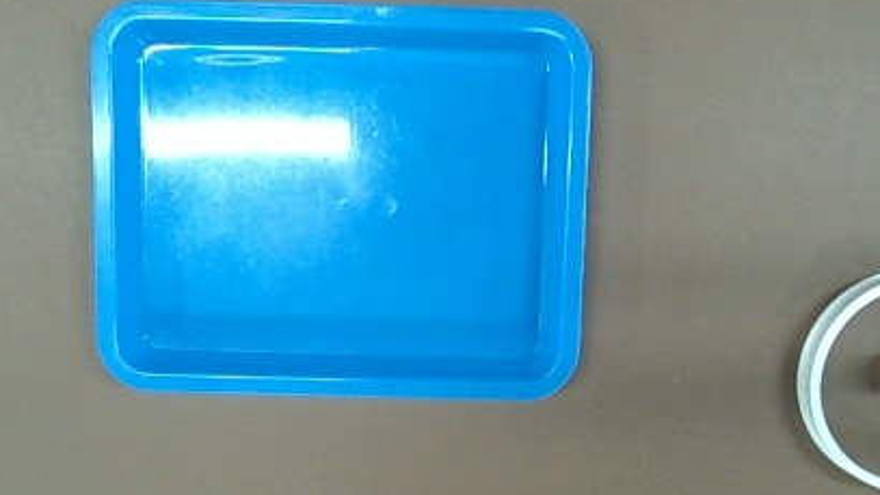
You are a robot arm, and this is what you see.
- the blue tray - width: 33.4 cm.
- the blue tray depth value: 59.5 cm.
